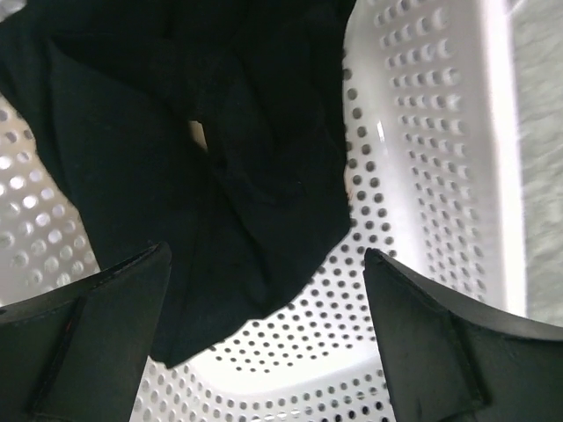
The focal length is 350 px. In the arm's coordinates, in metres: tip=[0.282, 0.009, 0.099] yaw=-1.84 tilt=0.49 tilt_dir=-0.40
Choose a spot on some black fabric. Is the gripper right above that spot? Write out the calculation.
Black fabric: at (108, 78)
Going straight down, the gripper lands at: (264, 211)
Offset right in the image ≈ -0.071 m
Offset up in the image ≈ 0.070 m
Image right, in the arm's axes = (cos(yaw), sin(yaw)) = (cos(-1.84), sin(-1.84)) = (-0.266, -0.964)
Image up, in the arm's axes = (-sin(yaw), cos(yaw)) = (0.964, -0.266)
Move = offset right × image right + offset up × image up = -0.071 × (-0.266, -0.964) + 0.070 × (0.964, -0.266) = (0.086, 0.050) m
Goal = tip + move = (0.282, 0.009) + (0.086, 0.050) = (0.368, 0.059) m
Length of the move = √(0.086² + 0.050²) = 0.099 m
Lined up (within 0.02 m)? 0.099 ≥ 0.02, so no
